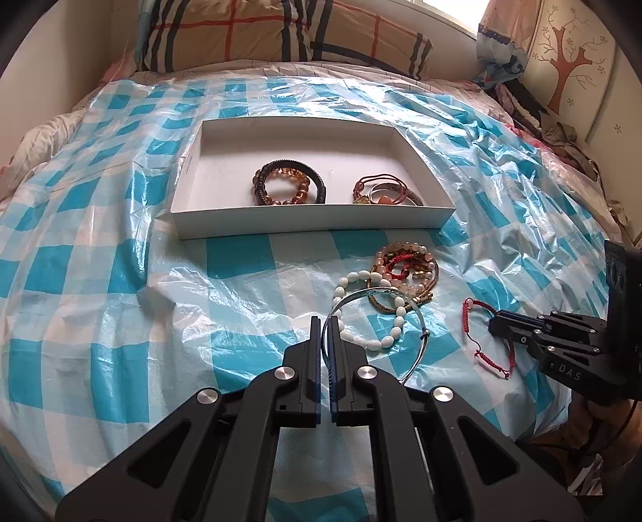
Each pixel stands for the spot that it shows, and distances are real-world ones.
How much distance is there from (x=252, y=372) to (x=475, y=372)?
15.2cm

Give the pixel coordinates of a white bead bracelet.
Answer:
(372, 314)

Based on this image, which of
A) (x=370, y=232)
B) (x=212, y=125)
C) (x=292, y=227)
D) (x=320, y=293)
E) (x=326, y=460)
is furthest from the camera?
(x=212, y=125)

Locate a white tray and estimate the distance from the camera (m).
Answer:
[313,221], 0.218 m

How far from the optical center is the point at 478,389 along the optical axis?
131 mm

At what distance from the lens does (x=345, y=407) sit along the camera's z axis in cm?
6.8

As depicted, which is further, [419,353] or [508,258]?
[508,258]

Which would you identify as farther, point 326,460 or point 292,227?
point 292,227

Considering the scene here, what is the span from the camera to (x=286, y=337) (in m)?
0.156

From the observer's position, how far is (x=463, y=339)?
0.533 feet

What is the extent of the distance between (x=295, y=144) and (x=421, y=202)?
183mm

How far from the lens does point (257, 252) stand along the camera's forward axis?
0.203 metres

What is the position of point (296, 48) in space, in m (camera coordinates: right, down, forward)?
(-0.084, -0.766, 0.644)

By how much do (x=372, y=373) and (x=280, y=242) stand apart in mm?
155

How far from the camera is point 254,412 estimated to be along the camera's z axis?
0.060 metres

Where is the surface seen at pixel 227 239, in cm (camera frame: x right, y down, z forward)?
(-8.0, -1.9, 20.6)

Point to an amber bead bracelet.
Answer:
[285,186]

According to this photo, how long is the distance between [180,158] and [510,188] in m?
0.550

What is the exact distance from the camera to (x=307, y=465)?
0.298 feet

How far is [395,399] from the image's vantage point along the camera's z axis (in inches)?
2.58
